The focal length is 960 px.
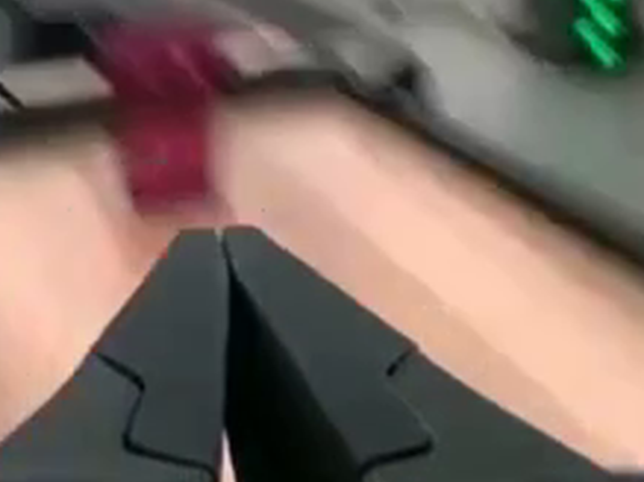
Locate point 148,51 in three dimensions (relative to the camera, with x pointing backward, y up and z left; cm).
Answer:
(-58.8, 11.9, 10.9)

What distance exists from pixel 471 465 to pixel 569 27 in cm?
386.2

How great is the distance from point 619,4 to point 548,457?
3.889 meters

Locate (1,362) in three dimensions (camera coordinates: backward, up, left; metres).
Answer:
(-0.449, -0.059, 0.154)

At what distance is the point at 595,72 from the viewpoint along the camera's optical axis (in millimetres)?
3801

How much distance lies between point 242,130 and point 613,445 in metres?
0.414

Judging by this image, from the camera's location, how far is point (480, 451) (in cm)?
6.8

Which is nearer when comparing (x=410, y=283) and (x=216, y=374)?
(x=216, y=374)

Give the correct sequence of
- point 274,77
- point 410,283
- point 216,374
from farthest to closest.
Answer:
1. point 274,77
2. point 410,283
3. point 216,374

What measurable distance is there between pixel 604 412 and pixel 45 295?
0.275 metres

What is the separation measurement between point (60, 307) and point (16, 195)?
0.169 m

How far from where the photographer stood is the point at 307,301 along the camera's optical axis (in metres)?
0.093

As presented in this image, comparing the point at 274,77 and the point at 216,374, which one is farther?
the point at 274,77

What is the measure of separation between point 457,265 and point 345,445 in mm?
481

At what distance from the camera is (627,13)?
150.17 inches

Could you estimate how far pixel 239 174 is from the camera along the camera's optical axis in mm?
664

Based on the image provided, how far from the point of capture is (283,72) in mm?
827

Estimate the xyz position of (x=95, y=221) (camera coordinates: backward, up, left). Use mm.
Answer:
(-595, 12, 143)

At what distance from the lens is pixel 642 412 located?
426 millimetres

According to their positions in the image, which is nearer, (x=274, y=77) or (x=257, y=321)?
(x=257, y=321)

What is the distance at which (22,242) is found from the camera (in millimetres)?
567

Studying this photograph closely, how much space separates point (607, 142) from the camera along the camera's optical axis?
321.1 cm

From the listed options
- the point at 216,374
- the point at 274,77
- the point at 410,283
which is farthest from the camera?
the point at 274,77
